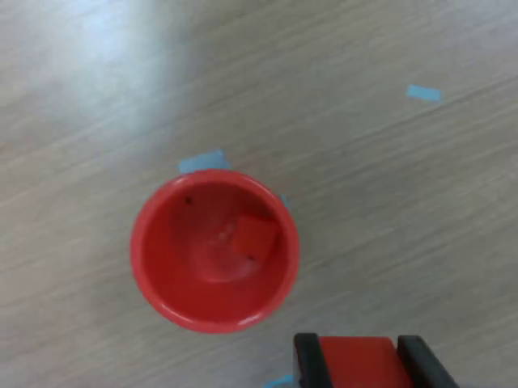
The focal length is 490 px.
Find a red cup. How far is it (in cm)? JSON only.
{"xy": [214, 238], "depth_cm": 34.7}
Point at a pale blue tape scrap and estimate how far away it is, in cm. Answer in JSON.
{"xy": [418, 92], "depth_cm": 34.2}
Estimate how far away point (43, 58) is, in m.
0.330
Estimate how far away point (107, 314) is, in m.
0.359
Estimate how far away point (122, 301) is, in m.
0.358
